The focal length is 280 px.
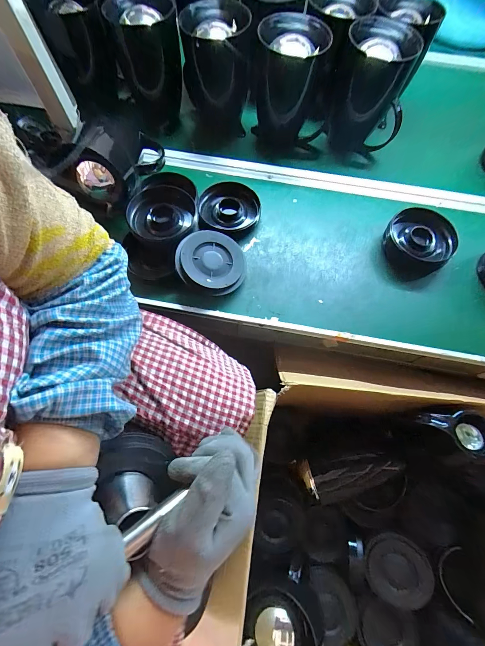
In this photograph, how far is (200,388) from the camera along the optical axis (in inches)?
13.70

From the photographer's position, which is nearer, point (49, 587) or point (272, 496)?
point (49, 587)

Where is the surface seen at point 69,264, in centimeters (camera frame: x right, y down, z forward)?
(-14.4, -4.9, 23.6)

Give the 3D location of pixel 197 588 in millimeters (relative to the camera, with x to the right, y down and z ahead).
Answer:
(-34, 198, 211)

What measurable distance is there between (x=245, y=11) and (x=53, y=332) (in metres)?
0.663

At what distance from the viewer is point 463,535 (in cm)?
56.8

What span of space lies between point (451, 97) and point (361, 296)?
672 millimetres

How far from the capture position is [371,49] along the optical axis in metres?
0.537

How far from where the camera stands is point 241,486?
231mm

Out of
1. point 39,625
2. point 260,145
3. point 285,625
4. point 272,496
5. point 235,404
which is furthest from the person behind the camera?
point 260,145

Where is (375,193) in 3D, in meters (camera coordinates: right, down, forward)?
(0.286, -0.279, 0.610)

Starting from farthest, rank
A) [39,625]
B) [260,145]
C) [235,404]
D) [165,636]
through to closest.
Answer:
1. [260,145]
2. [235,404]
3. [165,636]
4. [39,625]

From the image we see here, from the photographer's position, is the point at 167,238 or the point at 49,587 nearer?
the point at 49,587

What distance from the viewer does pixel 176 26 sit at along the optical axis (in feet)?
1.647

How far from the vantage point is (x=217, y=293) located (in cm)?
48.1

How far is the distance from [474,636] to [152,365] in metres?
0.747

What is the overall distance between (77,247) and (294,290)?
0.358m

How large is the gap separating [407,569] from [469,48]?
56.72 inches

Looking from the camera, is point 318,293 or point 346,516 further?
point 346,516

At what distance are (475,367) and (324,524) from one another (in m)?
0.477

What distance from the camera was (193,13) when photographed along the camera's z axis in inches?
21.39

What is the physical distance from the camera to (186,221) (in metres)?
0.552

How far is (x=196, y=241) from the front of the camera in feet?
1.606
